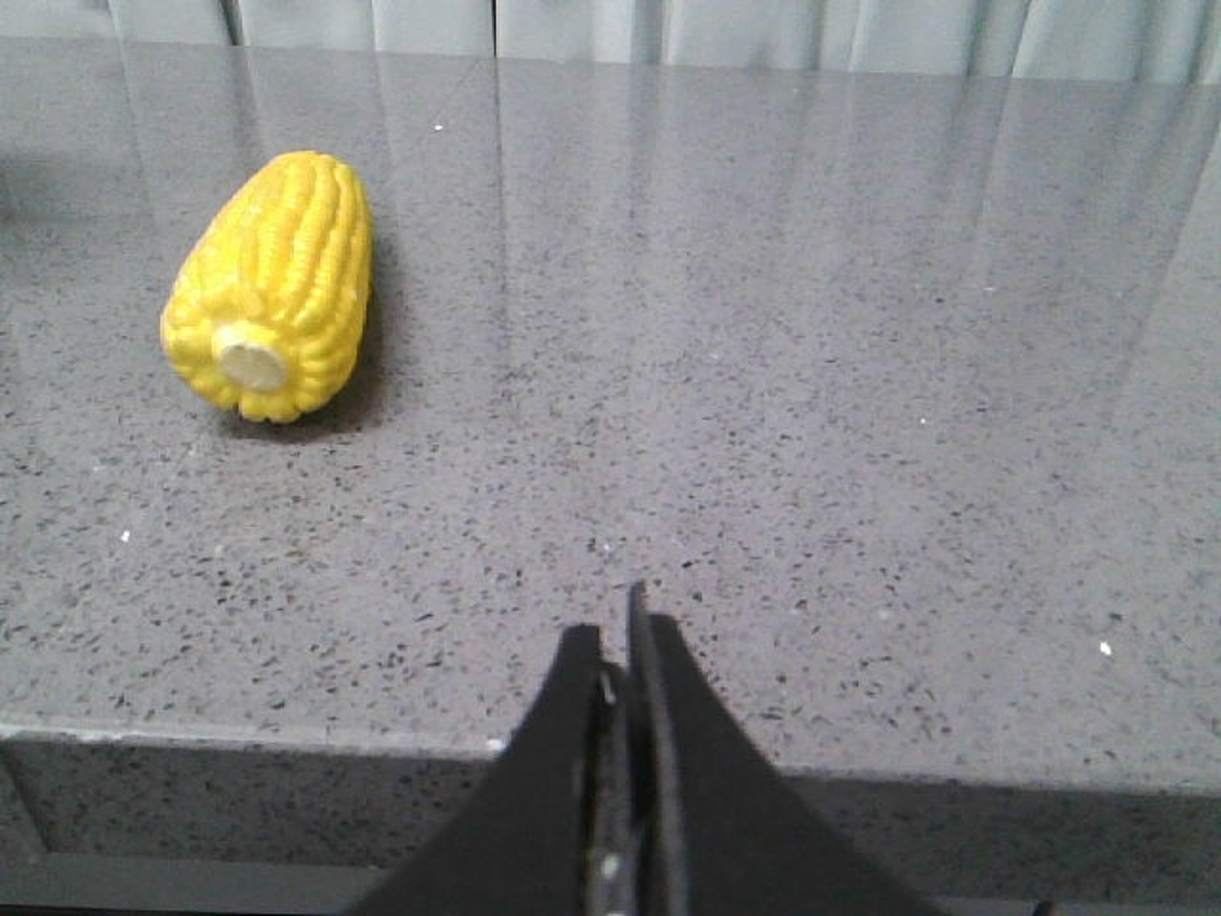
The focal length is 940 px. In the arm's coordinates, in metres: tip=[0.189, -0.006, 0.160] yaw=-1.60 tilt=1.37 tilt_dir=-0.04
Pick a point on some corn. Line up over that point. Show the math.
Corn: at (273, 285)
Spot straight below the gripper: below the picture
Error right in the picture ≈ -0.090 m
Error up in the picture ≈ 0.151 m
Picture right, in the arm's axes = (cos(yaw), sin(yaw)) = (cos(-1.60), sin(-1.60)) = (-0.029, -1.000)
Picture up, in the arm's axes = (-sin(yaw), cos(yaw)) = (1.000, -0.029)
Move = error right × picture right + error up × picture up = -0.090 × (-0.029, -1.000) + 0.151 × (1.000, -0.029) = (0.154, 0.086) m
Target = tip + move = (0.189, -0.006) + (0.154, 0.086) = (0.343, 0.080) m
Distance to move = √(0.154² + 0.086²) = 0.176 m
Already lined up (within 0.02 m)? 0.176 ≥ 0.02, so no
